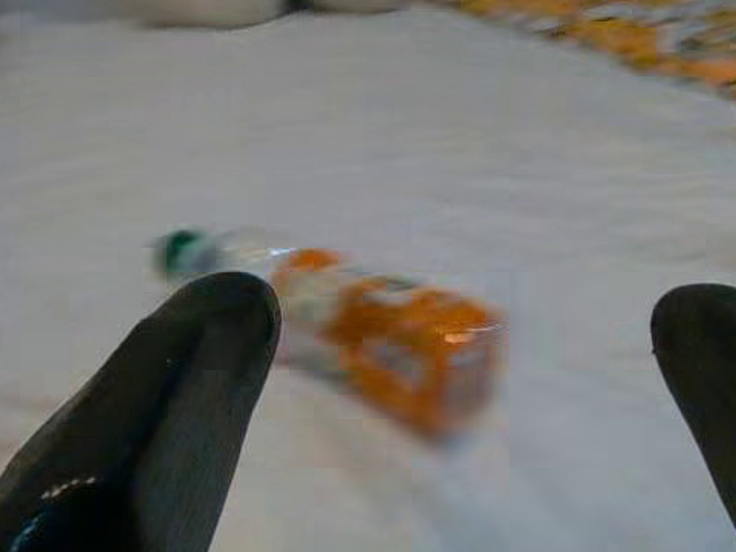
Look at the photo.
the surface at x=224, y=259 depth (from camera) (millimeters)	326
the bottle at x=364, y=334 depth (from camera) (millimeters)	271
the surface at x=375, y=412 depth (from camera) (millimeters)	279
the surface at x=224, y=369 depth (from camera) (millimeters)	83
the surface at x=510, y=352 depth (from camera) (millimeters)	310
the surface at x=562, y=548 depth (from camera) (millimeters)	228
